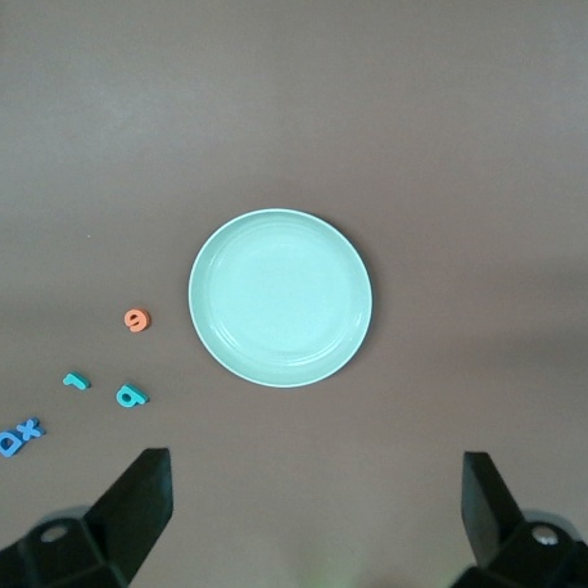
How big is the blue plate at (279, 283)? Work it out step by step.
True size ≈ 19.8 cm
Opposite edges: (189, 298), (371, 298)
Size in the image = 371 − 189 = 182 px
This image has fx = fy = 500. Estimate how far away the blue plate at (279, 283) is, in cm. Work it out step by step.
Distance from the camera = focal length × true size / size in the image = 500 × 19.8 / 182 = 54.4 cm
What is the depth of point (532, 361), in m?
0.568
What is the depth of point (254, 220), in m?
0.525
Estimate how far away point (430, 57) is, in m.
0.502
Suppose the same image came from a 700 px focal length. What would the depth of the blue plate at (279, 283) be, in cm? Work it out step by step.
Distance from the camera = focal length × true size / size in the image = 700 × 19.8 / 182 = 76.2 cm
